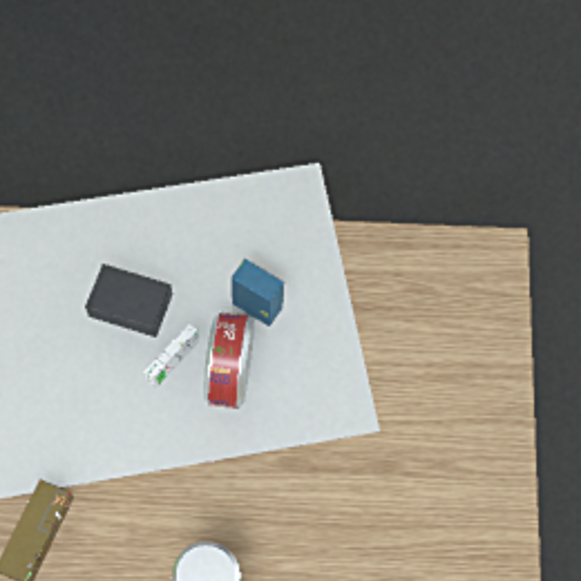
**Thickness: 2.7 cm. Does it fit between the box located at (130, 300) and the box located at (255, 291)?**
Yep.

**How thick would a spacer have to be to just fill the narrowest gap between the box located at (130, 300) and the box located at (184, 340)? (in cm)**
2.4 cm.

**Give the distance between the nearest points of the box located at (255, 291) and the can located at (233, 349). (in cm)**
1.7 cm.

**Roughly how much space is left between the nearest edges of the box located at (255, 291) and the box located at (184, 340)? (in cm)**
5.0 cm.

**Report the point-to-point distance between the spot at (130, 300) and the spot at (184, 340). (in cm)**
6.7 cm.

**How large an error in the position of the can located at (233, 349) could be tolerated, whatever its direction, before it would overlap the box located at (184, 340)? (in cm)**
1.6 cm.

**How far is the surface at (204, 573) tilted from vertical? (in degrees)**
90°.

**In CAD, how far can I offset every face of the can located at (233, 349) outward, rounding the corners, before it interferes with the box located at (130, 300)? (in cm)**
5.5 cm.

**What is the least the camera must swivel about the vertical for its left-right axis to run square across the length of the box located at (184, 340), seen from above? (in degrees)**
36°.

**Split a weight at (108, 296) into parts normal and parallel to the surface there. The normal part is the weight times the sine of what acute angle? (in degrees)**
90°.

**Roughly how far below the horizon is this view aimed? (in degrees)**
66°.

